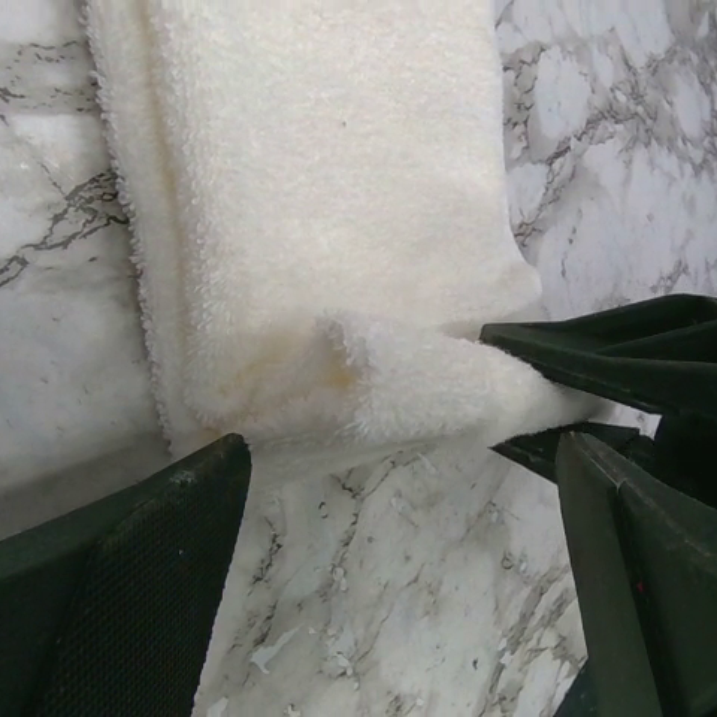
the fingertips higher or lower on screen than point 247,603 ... Higher.
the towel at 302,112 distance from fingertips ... 9.1 centimetres.
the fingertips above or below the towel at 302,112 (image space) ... Below.
